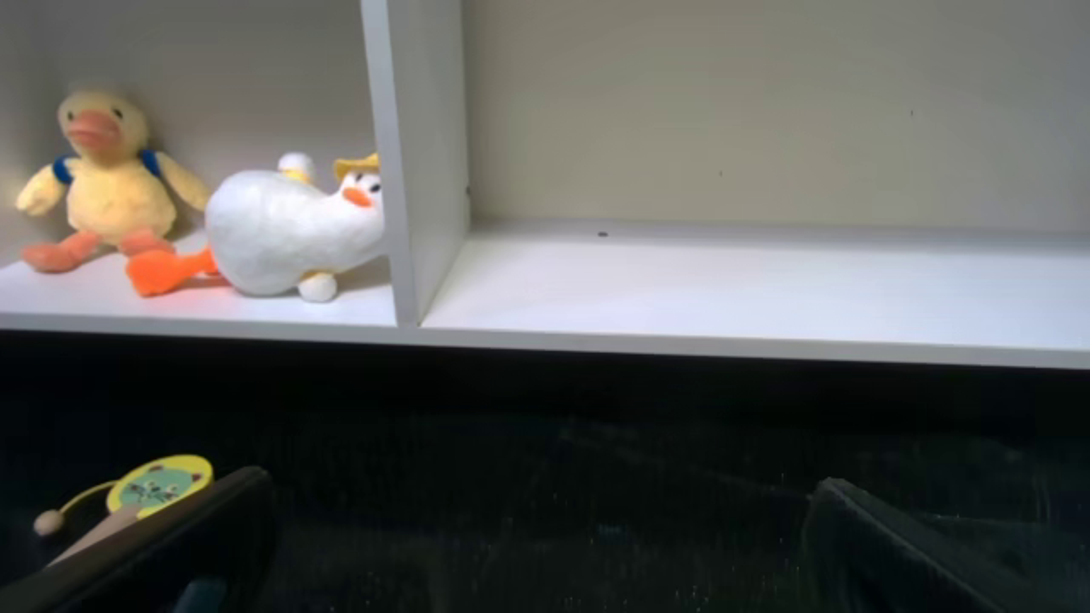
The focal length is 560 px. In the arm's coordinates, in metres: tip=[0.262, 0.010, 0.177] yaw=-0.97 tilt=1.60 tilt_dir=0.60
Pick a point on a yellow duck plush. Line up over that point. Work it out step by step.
Yellow duck plush: pixel (123, 213)
Going straight down, the gripper lands: below the picture
Gap right in the picture ≈ -0.300 m
Gap up in the picture ≈ 0.299 m
Picture right, in the arm's axes = (cos(yaw), sin(yaw)) = (cos(-0.97), sin(-0.97)) = (0.565, -0.825)
Picture up, in the arm's axes = (-sin(yaw), cos(yaw)) = (0.825, 0.565)
Move = gap right · picture right + gap up · picture up = -0.300 · (0.565, -0.825) + 0.299 · (0.825, 0.565) = (0.077, 0.416) m
Target = tip + move = (0.262, 0.010) + (0.077, 0.416) = (0.339, 0.426) m
Distance to move = √(0.077² + 0.416²) = 0.423 m
Lined up before moving (within 0.02 m)? 0.423 ≥ 0.02, so no
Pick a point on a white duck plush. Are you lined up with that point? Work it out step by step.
White duck plush: pixel (293, 235)
Going straight down, the gripper lands: below the picture
Gap right in the picture ≈ -0.156 m
Gap up in the picture ≈ 0.248 m
Picture right, in the arm's axes = (cos(yaw), sin(yaw)) = (cos(-0.97), sin(-0.97)) = (0.565, -0.825)
Picture up, in the arm's axes = (-sin(yaw), cos(yaw)) = (0.825, 0.565)
Move = gap right · picture right + gap up · picture up = -0.156 · (0.565, -0.825) + 0.248 · (0.825, 0.565) = (0.116, 0.269) m
Target = tip + move = (0.262, 0.010) + (0.116, 0.269) = (0.378, 0.279) m
Distance to move = √(0.116² + 0.269²) = 0.293 m
Lined up (within 0.02 m)? 0.293 ≥ 0.02, so no
